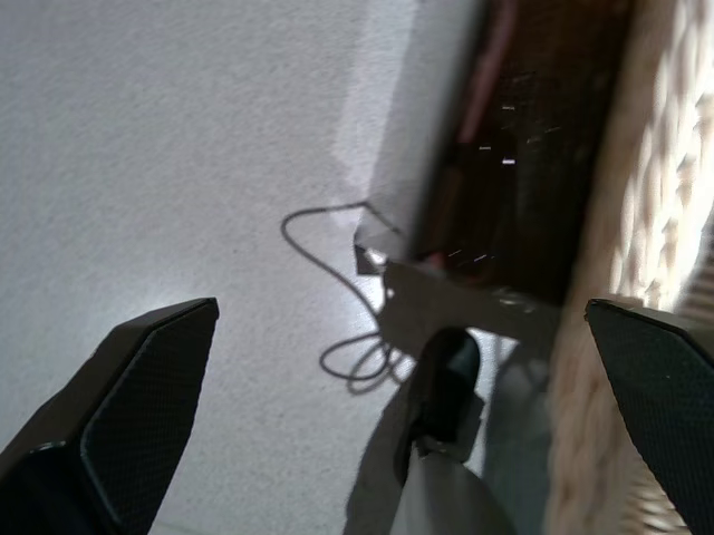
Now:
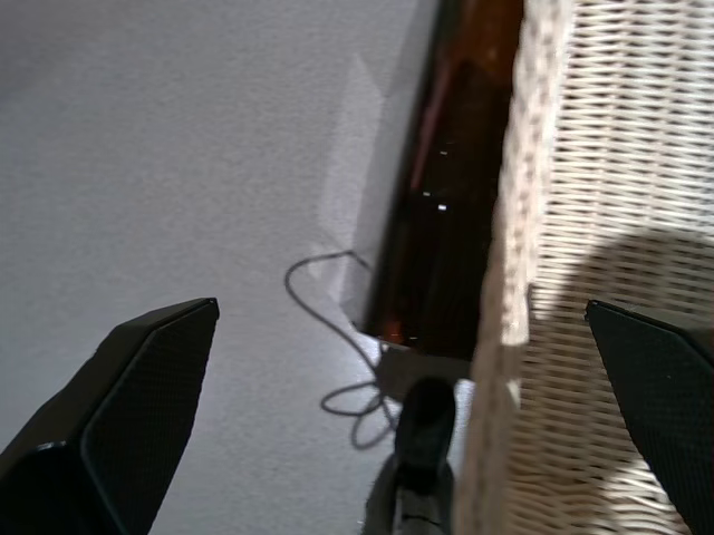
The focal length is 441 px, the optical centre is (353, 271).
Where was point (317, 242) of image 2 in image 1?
[333, 173]
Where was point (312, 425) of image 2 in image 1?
[321, 372]
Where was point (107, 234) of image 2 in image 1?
[99, 157]
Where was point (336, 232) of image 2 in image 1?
[355, 162]
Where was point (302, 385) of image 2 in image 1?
[311, 329]
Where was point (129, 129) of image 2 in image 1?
[121, 35]
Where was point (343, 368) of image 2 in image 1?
[356, 313]
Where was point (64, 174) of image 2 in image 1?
[48, 86]
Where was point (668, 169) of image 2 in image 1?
out of view
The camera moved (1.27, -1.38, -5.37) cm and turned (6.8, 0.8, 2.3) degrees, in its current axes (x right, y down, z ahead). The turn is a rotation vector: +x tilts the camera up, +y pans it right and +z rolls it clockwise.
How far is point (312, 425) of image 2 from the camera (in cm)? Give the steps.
Same point in image 1: (321, 372)
Lens distortion: small
Corrected for the turn = (321, 372) rotated by (-6.8, -0.8, -2.3) degrees = (319, 430)
Shift in x = 319 - 312 = 7 px, too small to triangulate
Estimated depth ≈ 54.7 cm
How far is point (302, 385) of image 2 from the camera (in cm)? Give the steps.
Same point in image 1: (311, 329)
Lens distortion: small
Corrected for the turn = (311, 329) rotated by (-6.8, -0.8, -2.3) degrees = (307, 385)
Shift in x = 307 - 302 = 5 px, too small to triangulate
Estimated depth ≈ 55.0 cm
